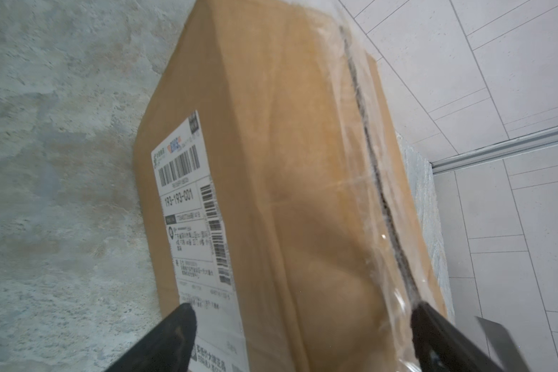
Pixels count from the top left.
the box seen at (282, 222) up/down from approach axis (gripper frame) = 3.9 cm up
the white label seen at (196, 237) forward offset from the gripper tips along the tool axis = 2.9 cm
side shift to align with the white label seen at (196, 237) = 4.9 cm left
